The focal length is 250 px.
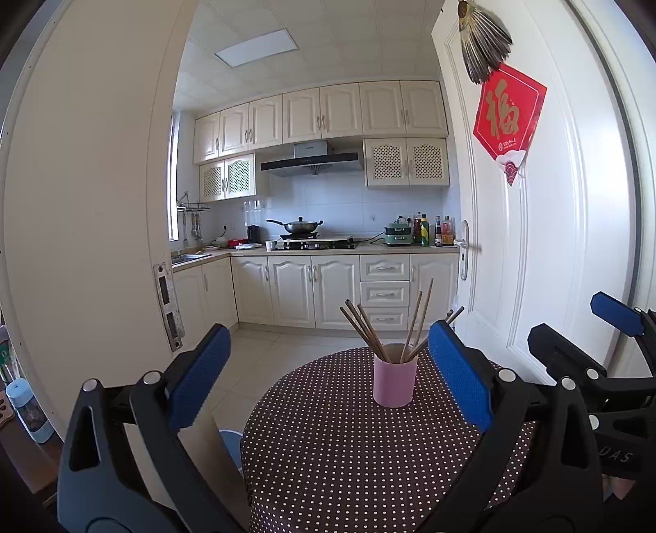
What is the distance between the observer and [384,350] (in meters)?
0.395

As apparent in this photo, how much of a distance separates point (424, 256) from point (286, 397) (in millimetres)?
1660

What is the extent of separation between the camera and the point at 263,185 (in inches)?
97.19

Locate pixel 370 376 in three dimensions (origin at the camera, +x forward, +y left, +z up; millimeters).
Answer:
(518, -89, -274)

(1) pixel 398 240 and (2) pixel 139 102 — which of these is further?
(1) pixel 398 240

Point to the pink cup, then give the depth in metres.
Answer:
[394, 381], 0.395 metres

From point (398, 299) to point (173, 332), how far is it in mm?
1833

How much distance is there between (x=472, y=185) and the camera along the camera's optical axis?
2.721 feet

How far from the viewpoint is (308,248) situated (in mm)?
2195

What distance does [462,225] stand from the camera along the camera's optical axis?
3.068 ft

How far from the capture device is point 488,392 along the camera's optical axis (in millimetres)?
63

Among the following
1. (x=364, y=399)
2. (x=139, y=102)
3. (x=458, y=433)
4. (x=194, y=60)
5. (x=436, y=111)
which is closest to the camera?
(x=139, y=102)

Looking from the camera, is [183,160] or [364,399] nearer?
[364,399]

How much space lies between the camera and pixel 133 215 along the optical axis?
257 millimetres

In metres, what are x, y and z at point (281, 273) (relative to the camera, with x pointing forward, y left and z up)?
(2.146, 0.417, -0.169)

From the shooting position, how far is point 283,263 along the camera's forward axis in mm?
2134

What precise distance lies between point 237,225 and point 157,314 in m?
2.585

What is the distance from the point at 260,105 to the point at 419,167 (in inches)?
63.90
